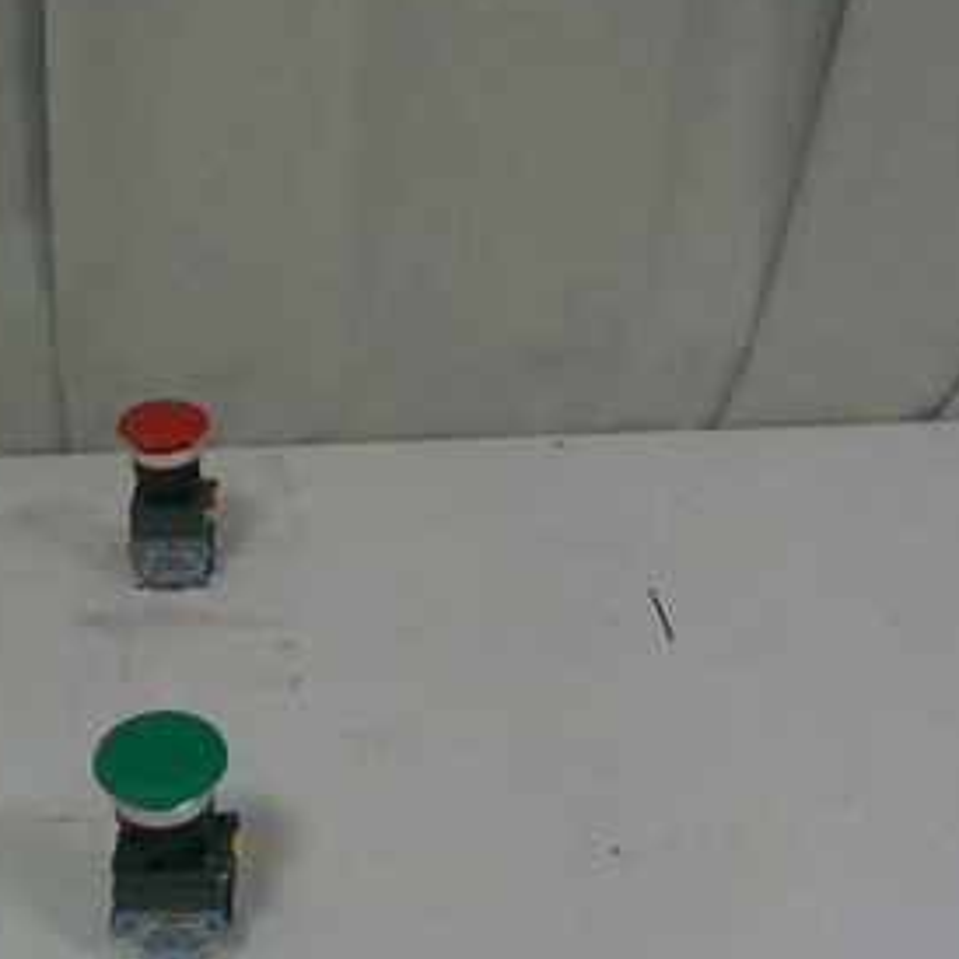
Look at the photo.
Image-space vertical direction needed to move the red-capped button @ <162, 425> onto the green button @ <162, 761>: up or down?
down
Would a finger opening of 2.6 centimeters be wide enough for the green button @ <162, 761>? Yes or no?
No
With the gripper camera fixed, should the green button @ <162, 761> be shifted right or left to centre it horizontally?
right
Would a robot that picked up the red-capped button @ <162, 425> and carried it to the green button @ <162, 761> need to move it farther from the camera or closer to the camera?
closer
